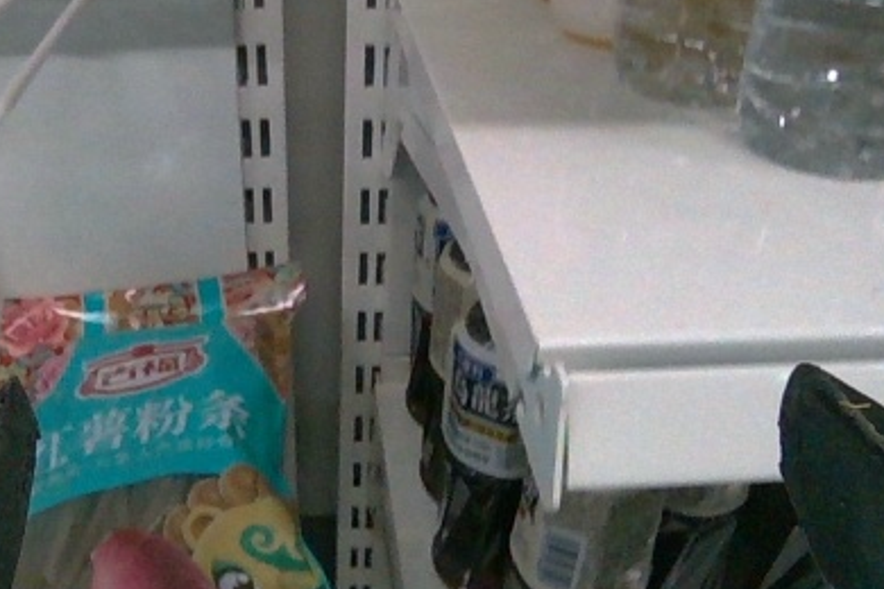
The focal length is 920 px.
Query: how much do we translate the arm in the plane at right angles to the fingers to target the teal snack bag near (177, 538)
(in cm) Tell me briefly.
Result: Shift 7.2cm to the left and 27.1cm down.
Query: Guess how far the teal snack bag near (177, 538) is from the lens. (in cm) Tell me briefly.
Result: I'd say 42.3cm.
